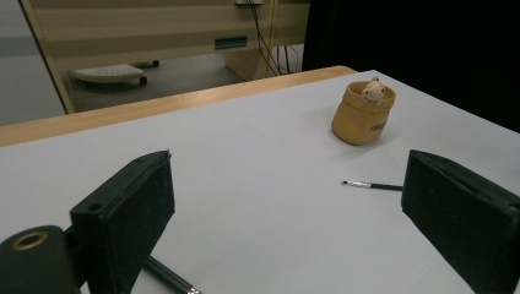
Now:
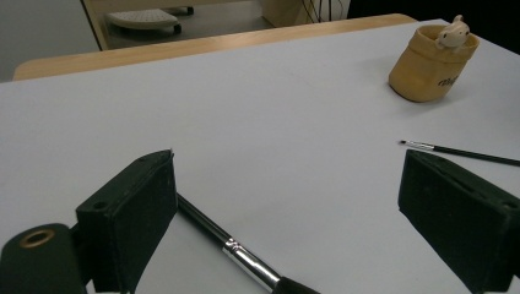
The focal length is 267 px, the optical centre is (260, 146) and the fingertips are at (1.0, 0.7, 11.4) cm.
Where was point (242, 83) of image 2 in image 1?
[202, 139]
